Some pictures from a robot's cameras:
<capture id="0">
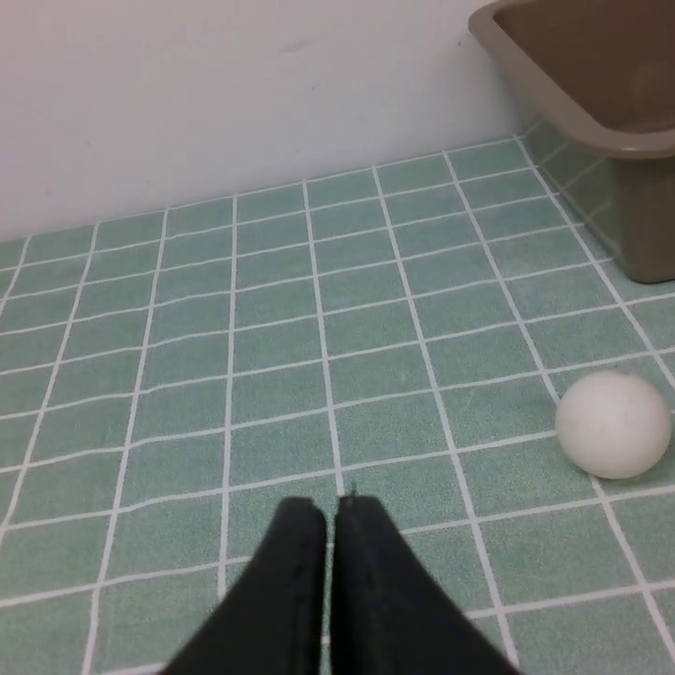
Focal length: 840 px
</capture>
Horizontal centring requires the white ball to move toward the left.
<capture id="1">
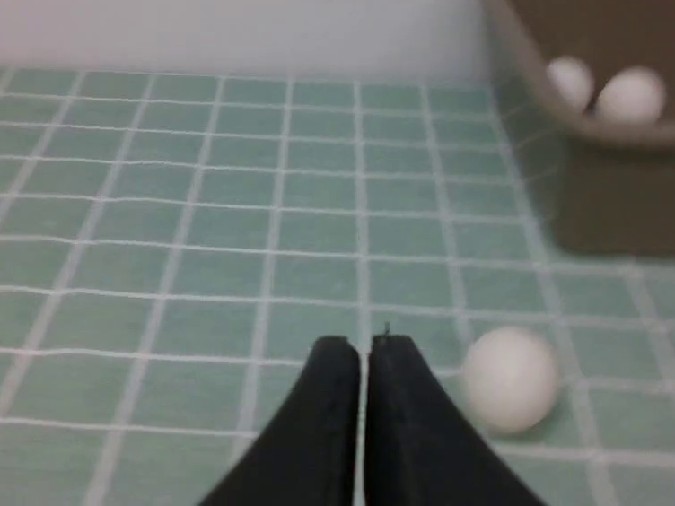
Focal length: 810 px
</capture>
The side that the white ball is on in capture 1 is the right.
